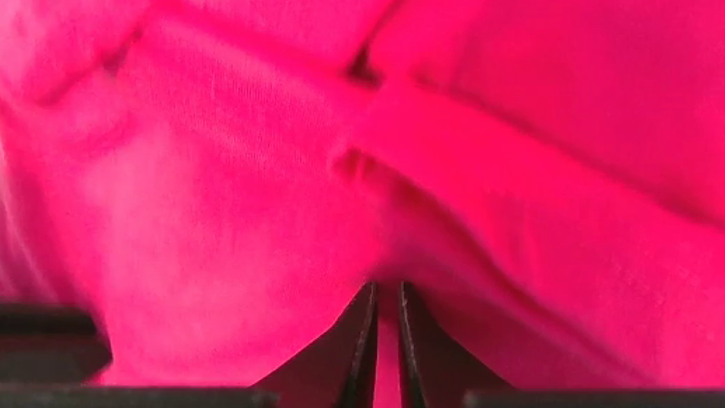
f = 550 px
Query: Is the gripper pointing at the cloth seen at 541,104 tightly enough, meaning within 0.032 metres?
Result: no
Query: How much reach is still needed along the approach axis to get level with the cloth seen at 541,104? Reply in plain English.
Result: 0.016 metres along the approach axis.
